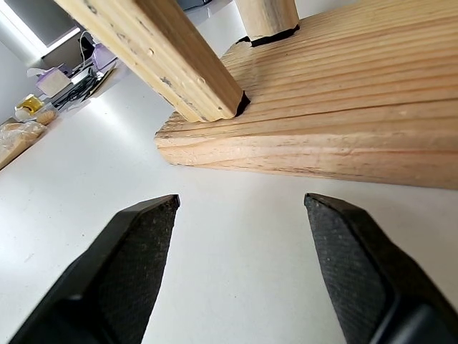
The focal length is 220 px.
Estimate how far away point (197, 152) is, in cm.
17.2
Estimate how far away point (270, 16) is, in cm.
20.4
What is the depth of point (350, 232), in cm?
6.4
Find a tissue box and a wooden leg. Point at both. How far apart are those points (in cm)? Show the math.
Tissue box: at (53, 82), depth ~ 72.3 cm
Wooden leg: at (152, 35), depth ~ 11.9 cm
Gap across the image ~ 62.3 cm
Depth gap = 72.3 - 11.9 = 60.4 cm
Distance = sqrt(gap across the image**2 + depth gap**2) = sqrt(62.3**2 + 60.4**2) = 86.8 cm
